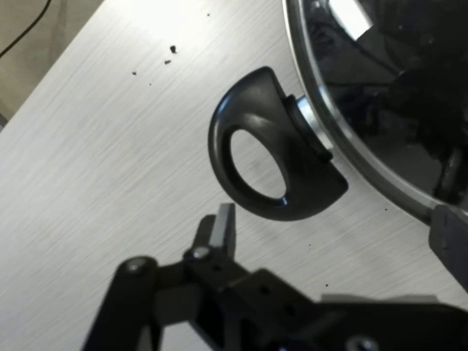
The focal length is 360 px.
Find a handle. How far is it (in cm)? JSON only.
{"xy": [305, 171], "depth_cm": 18.2}
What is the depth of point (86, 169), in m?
0.345
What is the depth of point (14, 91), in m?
1.479
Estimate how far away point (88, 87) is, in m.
0.314
